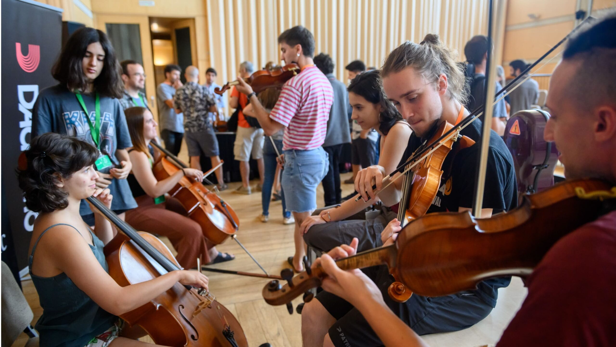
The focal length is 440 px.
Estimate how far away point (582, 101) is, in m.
0.91
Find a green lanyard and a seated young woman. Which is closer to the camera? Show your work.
Green lanyard: at (97, 117), depth ≈ 222.0 cm
Seated young woman: at (388, 159), depth ≈ 194.6 cm
Compare the depths: 194.6 < 222.0
Closer to the camera: seated young woman
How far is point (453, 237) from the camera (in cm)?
103.4
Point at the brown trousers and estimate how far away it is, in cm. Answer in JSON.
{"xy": [171, 228], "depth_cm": 247.3}
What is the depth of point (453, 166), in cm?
146.7
